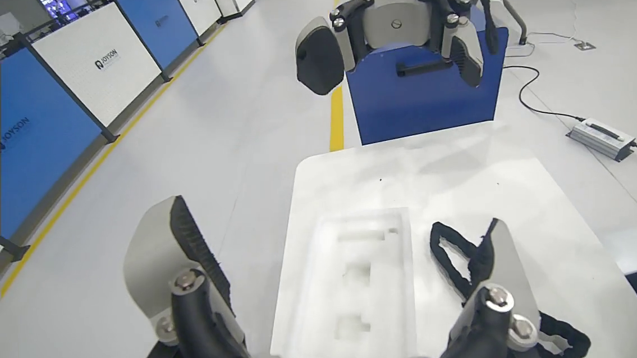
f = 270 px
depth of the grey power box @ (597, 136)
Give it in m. around 1.288 m
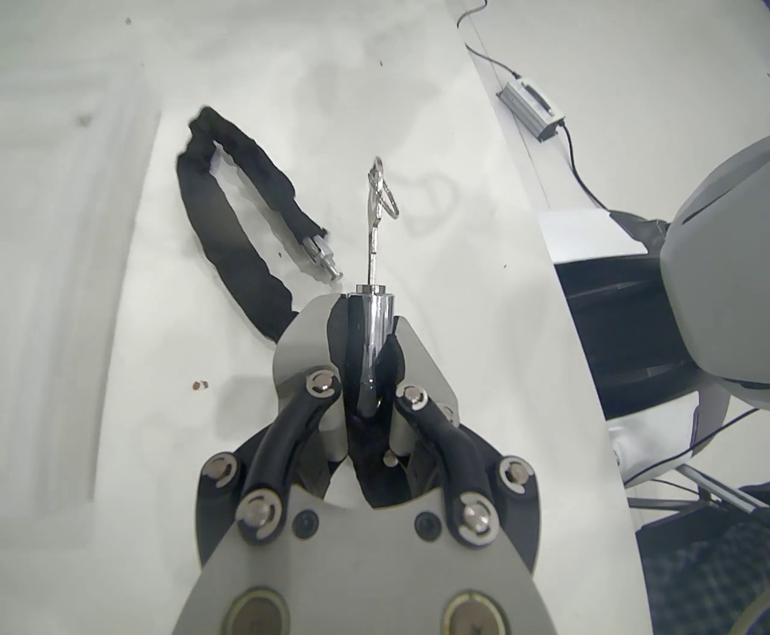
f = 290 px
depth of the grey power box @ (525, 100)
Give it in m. around 1.107 m
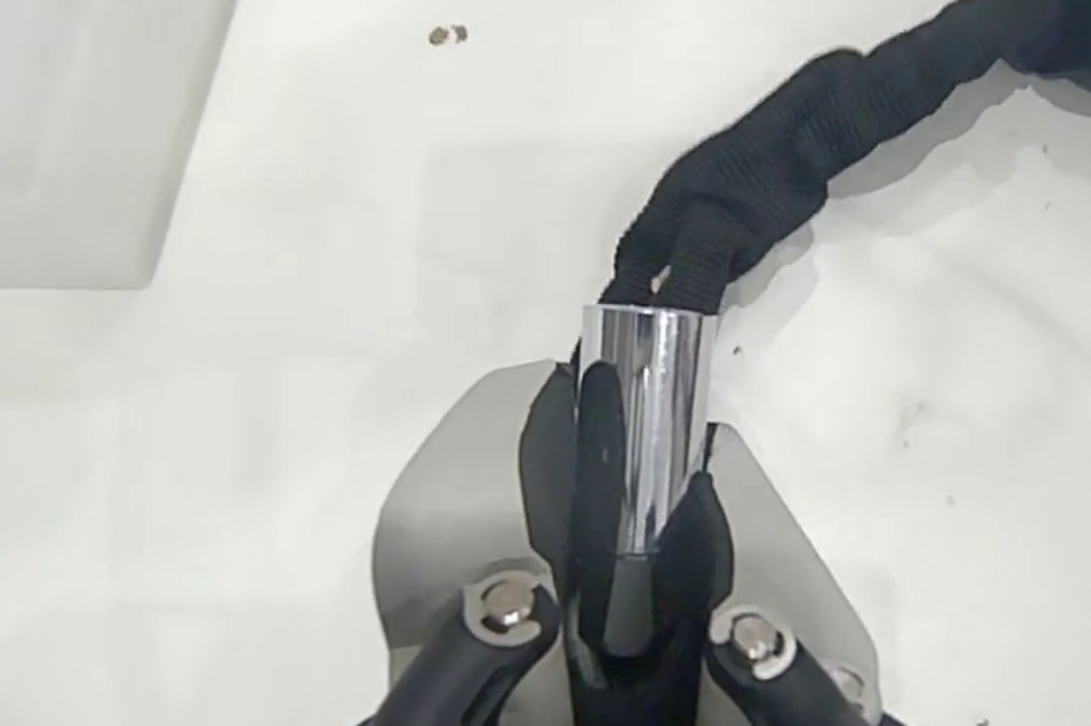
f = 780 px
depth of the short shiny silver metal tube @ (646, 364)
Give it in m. around 0.114 m
